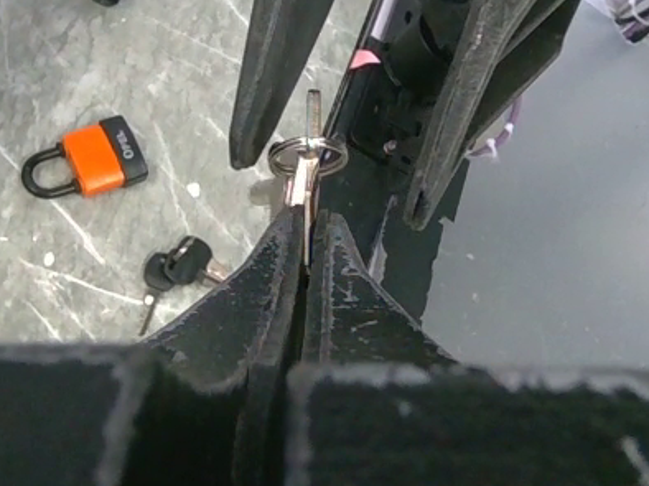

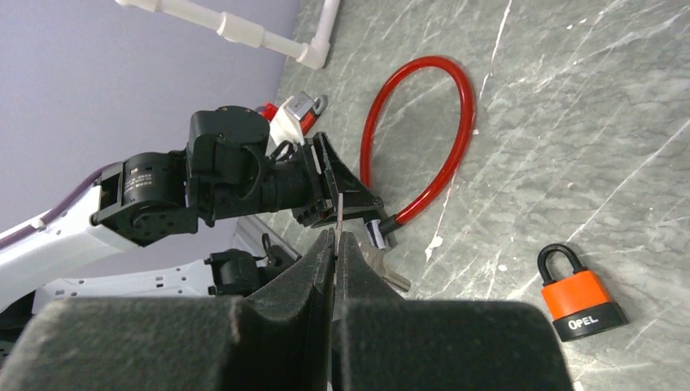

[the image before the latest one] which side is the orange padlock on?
left
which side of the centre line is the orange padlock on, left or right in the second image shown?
right
